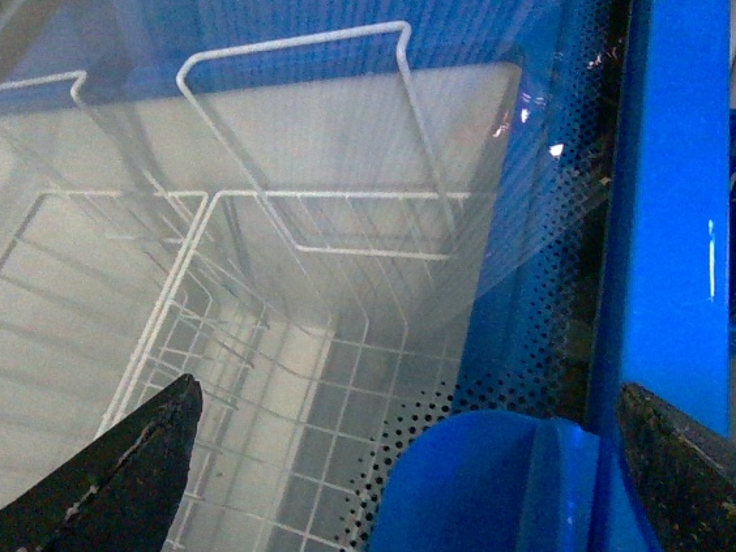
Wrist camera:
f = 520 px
depth to the spot at [141, 539]: 8.0 cm.
the spot at [50, 227] z distance from camera: 48.4 cm.
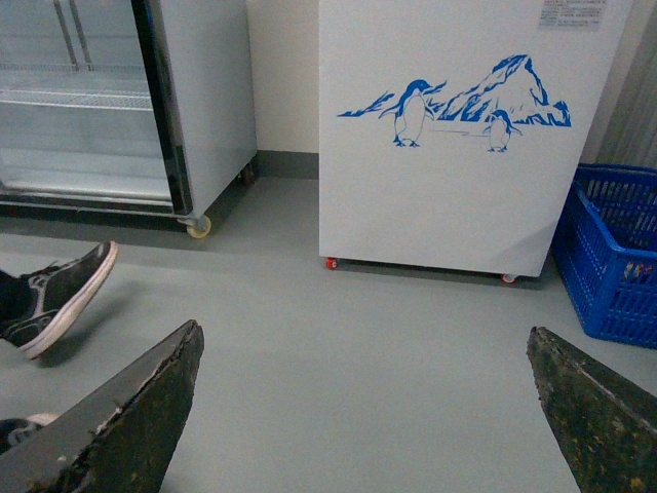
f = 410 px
depth to the spot at [379, 109]: 72.7 cm.
the spot at [149, 38] z distance from camera: 74.7 cm.
